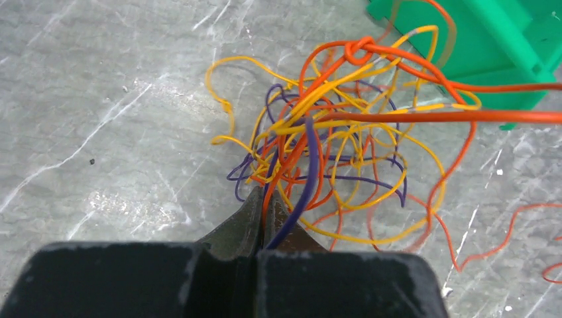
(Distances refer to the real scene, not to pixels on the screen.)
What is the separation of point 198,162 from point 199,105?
42 millimetres

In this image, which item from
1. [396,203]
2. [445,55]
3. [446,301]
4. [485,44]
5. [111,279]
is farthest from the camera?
[446,301]

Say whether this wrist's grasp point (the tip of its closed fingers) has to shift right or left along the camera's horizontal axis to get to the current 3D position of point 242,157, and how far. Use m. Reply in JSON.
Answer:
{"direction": "left", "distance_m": 0.023}

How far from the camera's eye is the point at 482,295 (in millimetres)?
280

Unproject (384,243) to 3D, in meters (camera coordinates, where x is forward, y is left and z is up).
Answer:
(0.251, -0.092, -0.073)

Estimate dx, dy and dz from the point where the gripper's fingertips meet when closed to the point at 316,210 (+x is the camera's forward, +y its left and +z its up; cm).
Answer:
(8.6, -3.6, -2.3)

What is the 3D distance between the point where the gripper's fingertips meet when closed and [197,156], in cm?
8.6

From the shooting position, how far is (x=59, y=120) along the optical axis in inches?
7.56

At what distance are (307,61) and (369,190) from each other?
0.118m

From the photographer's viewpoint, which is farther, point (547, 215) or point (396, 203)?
point (547, 215)

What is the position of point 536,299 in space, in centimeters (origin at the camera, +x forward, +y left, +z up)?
(29.5, -26.6, -14.4)

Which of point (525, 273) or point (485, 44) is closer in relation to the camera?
point (485, 44)

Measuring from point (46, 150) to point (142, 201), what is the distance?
7.0cm

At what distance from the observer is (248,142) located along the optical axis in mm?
219

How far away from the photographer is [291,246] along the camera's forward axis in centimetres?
7.7

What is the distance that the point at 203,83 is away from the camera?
208 mm

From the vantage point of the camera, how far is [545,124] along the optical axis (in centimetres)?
27.5

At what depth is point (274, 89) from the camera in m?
0.219

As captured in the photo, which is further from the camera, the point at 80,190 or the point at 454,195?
the point at 454,195

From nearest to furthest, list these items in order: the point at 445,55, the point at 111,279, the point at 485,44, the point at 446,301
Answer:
1. the point at 111,279
2. the point at 485,44
3. the point at 445,55
4. the point at 446,301

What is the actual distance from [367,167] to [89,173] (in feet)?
0.695

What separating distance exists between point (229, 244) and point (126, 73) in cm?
17.3

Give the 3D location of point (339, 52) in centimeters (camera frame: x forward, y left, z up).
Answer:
(22.6, -4.7, 8.6)

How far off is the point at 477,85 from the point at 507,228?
15.7 cm

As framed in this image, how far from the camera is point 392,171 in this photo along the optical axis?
0.246 metres

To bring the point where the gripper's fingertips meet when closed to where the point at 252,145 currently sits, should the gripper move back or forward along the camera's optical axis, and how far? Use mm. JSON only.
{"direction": "forward", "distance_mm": 70}

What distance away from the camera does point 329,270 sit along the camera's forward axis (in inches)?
1.27
